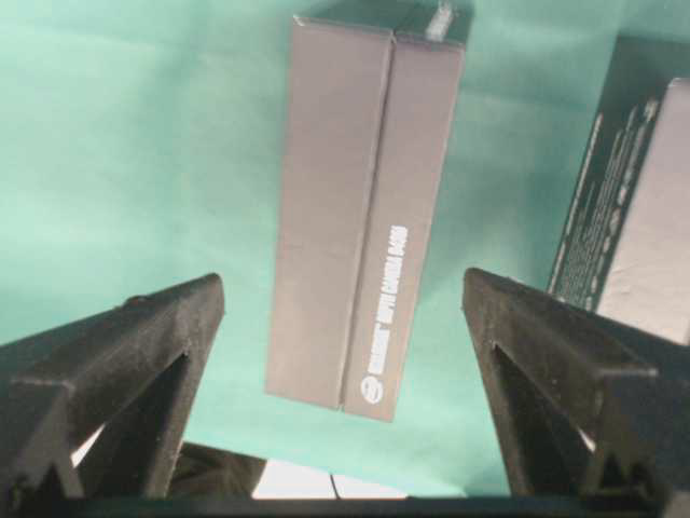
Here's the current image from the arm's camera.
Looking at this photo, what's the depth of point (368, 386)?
27.0 centimeters
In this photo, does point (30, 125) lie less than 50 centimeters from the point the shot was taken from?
yes
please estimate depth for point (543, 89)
28.7 centimeters
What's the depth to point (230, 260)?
35.6 centimeters
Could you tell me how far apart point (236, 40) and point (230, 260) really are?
10.9 centimeters
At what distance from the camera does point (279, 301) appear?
26.0 centimeters
